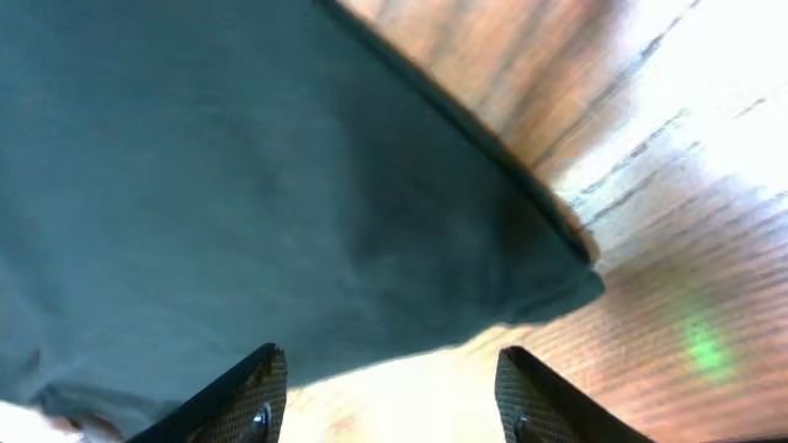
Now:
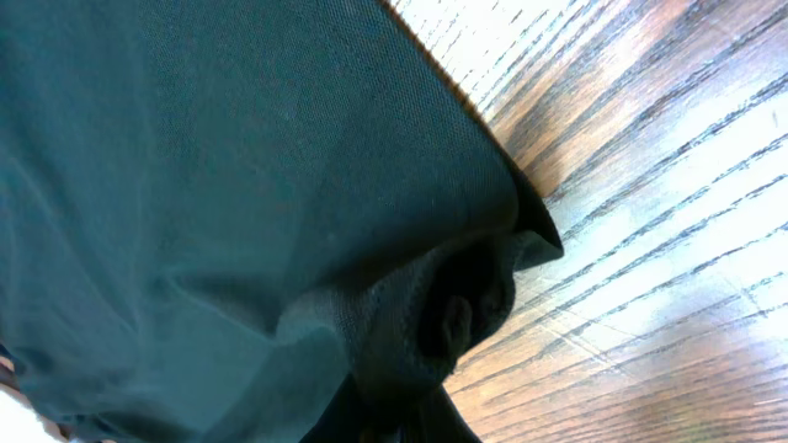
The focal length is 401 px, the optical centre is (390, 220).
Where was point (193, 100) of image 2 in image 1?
out of view
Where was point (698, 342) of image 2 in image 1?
[669, 179]
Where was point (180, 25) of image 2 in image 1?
out of view
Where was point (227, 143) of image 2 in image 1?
out of view
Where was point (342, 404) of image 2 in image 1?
on the gripper
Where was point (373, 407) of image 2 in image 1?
on the gripper
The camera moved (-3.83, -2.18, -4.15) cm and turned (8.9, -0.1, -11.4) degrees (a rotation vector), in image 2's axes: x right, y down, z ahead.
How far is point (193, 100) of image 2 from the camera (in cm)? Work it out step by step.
Match in image 1: out of view, so can't triangulate
Depth ≈ 13.5 cm
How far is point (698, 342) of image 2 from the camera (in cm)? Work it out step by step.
Match in image 1: (669, 179)
Lens distortion: small
Without the rotation = (669, 179) rotated by (-8.9, 0.1, 11.4) degrees = (668, 298)
Disparity in y = 298 - 342 = -44 px
Pixels from centre = 298 - 220 = 78 px
Depth = (focal length * move down - pixels from centre * move ahead) / disparity = (401 * (-2.18) - 78 * (-4.15)) / (-44) = (-874.18 - (-323.7)) / (-44) = -550.48 / (-44) = 12.5 cm
